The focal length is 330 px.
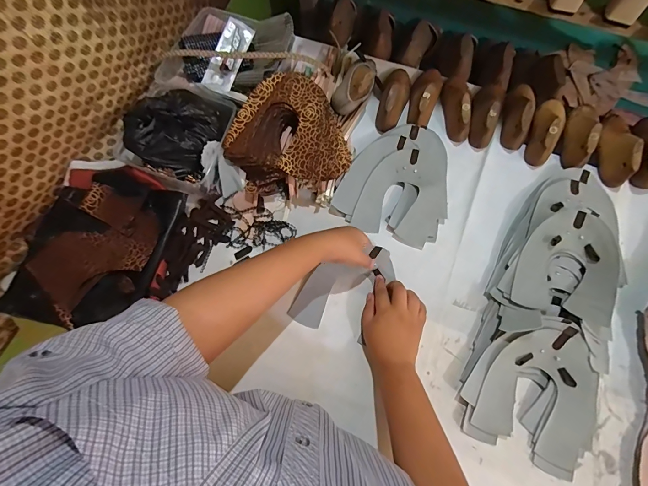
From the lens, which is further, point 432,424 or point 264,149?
point 264,149

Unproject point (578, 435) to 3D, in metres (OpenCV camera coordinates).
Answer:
(0.339, 0.256, 0.440)

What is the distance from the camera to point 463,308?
1.669 ft

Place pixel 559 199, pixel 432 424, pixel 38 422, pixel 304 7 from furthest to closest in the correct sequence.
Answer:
pixel 304 7 → pixel 559 199 → pixel 432 424 → pixel 38 422

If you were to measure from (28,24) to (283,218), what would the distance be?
40.6cm

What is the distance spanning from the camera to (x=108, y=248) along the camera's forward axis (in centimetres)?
51.4

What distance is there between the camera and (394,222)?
0.543 meters

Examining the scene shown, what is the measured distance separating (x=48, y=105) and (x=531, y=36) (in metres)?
1.160

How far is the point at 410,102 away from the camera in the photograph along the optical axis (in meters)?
0.621

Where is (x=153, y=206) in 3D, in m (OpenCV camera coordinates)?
(-0.283, -0.060, 0.550)

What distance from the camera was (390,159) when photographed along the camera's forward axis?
0.576m

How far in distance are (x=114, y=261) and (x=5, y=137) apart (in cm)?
21.0

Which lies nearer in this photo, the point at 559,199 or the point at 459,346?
the point at 459,346

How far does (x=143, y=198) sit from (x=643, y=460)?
2.623 ft

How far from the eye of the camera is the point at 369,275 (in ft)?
1.719

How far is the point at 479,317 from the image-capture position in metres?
0.501

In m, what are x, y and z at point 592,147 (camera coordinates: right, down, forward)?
(0.437, -0.155, 0.539)

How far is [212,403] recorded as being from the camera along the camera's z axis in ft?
0.713

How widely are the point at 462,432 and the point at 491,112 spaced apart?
50.1cm

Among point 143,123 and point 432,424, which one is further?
point 143,123

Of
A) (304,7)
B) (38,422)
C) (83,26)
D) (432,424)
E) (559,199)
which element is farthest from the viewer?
(304,7)

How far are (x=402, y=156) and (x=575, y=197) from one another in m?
0.288

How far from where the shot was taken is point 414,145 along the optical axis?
0.582m
